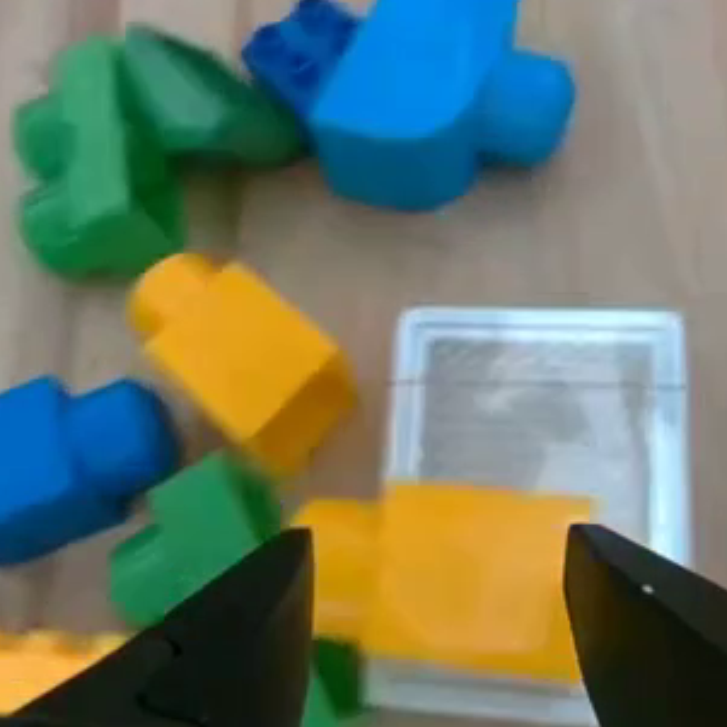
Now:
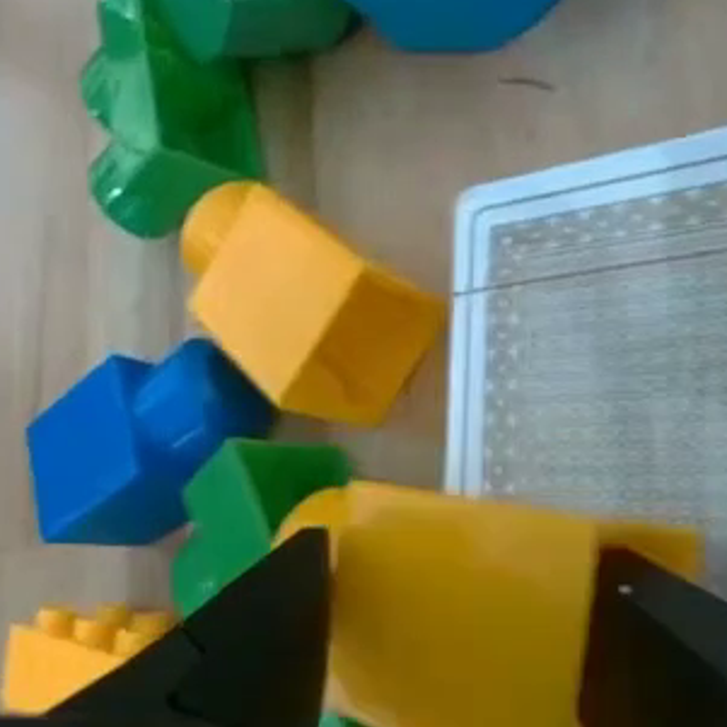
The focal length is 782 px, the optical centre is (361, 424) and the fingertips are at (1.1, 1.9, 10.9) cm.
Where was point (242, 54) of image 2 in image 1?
[209, 154]
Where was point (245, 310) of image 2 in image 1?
[217, 361]
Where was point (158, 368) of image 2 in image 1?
[86, 396]
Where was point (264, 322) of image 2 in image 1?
[238, 374]
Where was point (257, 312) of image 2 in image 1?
[230, 365]
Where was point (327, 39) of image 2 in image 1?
[271, 164]
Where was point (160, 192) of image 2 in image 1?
[98, 243]
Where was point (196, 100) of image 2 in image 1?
[151, 175]
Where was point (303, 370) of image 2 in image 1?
[274, 418]
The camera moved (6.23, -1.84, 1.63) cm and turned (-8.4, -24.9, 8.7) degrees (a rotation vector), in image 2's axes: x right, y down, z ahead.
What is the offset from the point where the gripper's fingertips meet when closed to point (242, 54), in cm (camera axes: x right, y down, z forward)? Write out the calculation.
In image 1: (209, 154)
Lens distortion: small
Corrected for the turn = (209, 154) rotated by (8.4, 24.9, -8.7) degrees = (503, 19)
Disparity in x = 503 − 242 = 261 px
Pixels from centre = 503 − 361 = 142 px
Depth = (focal length × move right − pixels from centre × move ahead) / disparity = (782 × 6.23 − 142 × 1.63) / 261 = (4871.86 − 231.46) / 261 = 4640.4 / 261 = 17.8 cm
Right of the camera = (x − centre x) × depth / focal length = (242 − 361) × 17.8 / 782 = -2.7 cm
Down from the camera = (y − centre y) × depth / focal length = (54 − 424) × 17.8 / 782 = -8.4 cm
From the fingertips = (right, down, depth) − fingertips = (-2.7, -8.4, 17.8) − (1.1, 1.9, 10.9) = (-3.8, -10.3, 6.9) cm
Between the fingers? no
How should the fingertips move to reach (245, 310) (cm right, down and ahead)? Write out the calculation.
In image 1: (217, 361)
Lens distortion: small
Corrected for the turn = (217, 361) rotated by (8.4, 24.9, -8.7) degrees = (545, 237)
Disparity in x = 545 − 245 = 300 px
Pixels from centre = 545 − 361 = 184 px
Depth = (focal length × move right − pixels from centre × move ahead) / disparity = (782 × 6.23 − 184 × 1.63) / 300 = (4871.86 − 299.92) / 300 = 4571.94 / 300 = 15.2 cm
Right of the camera = (x − centre x) × depth / focal length = (245 − 361) × 15.2 / 782 = -2.3 cm
Down from the camera = (y − centre y) × depth / focal length = (310 − 424) × 15.2 / 782 = -2.2 cm
From the fingertips = (right, down, depth) − fingertips = (-2.3, -2.2, 15.2) − (1.1, 1.9, 10.9) = (-3.4, -4.1, 4.3) cm
Between the fingers? no
